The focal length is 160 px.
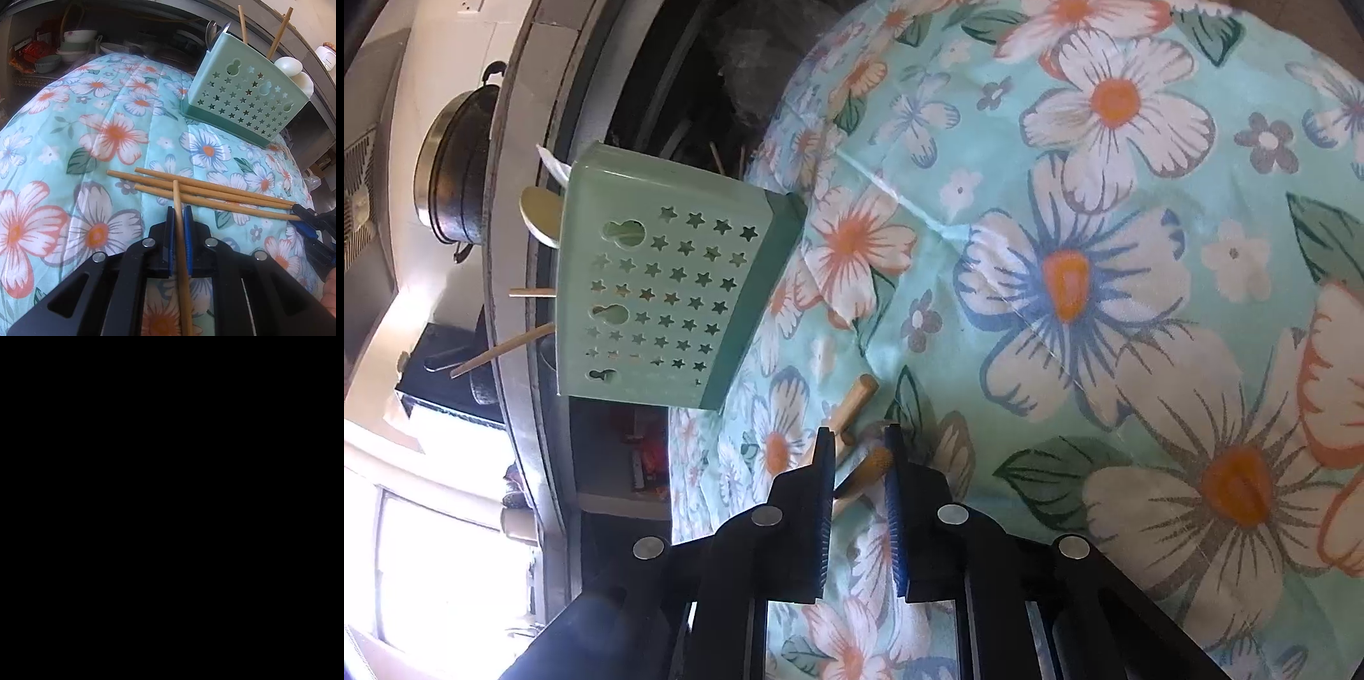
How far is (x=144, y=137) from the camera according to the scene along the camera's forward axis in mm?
154

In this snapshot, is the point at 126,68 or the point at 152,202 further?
the point at 126,68

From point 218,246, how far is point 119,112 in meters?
0.154

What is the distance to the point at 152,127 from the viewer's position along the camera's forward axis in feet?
0.550

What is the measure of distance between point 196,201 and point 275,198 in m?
0.117

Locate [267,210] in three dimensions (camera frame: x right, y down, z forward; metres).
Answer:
(0.117, 0.049, 0.155)

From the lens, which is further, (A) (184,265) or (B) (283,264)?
(B) (283,264)

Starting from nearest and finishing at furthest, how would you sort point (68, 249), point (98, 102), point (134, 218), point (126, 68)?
point (68, 249), point (134, 218), point (98, 102), point (126, 68)

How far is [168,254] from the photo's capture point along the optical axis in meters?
0.070

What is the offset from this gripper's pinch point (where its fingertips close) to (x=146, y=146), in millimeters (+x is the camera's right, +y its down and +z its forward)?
(-27, -60, 20)

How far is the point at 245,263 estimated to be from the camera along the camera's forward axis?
60 millimetres

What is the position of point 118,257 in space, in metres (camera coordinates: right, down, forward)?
(-0.026, 0.046, 0.070)

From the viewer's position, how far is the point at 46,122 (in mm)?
109

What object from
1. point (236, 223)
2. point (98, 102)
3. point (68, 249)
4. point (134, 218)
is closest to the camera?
point (68, 249)

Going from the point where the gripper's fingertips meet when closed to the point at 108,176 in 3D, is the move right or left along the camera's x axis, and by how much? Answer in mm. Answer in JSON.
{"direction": "left", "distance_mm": 51}

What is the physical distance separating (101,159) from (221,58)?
0.574 feet

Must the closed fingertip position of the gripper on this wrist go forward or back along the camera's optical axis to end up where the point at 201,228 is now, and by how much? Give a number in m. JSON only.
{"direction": "back", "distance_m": 0.038}

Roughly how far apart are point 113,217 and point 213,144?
0.144 meters

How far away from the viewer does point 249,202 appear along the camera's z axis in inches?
5.86

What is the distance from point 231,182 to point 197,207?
55 millimetres

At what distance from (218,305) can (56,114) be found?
0.594 feet

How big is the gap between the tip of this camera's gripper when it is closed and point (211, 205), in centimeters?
3.2

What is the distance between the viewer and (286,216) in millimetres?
154

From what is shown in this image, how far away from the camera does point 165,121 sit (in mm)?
184

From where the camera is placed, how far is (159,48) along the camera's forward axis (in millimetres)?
543

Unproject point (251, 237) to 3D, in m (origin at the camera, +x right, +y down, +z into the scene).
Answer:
(0.079, 0.066, 0.125)
